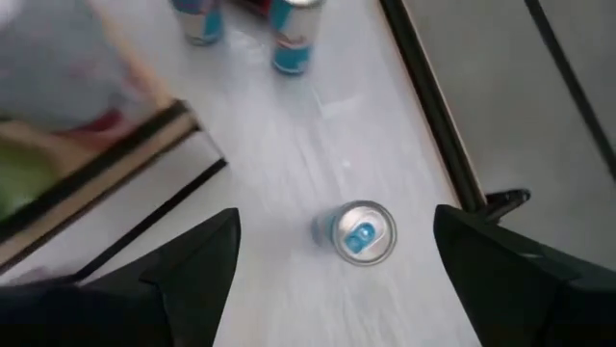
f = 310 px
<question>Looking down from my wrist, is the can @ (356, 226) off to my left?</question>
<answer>no</answer>
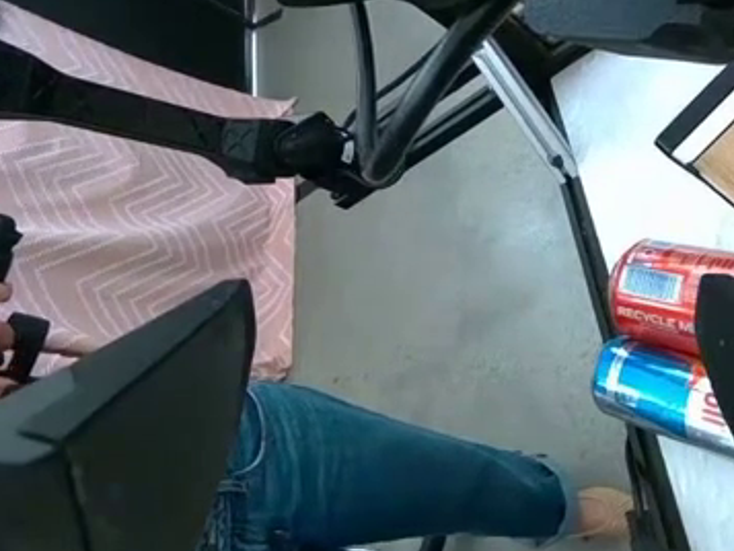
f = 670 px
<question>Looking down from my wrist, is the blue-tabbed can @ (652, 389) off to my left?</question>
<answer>no</answer>
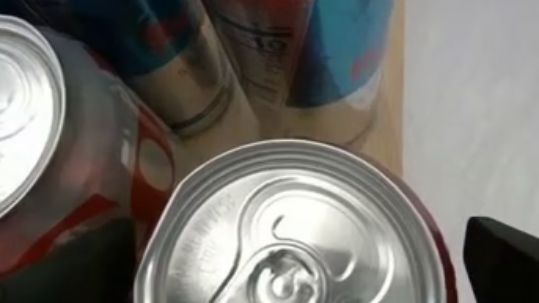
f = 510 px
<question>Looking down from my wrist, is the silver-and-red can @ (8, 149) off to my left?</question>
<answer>yes</answer>
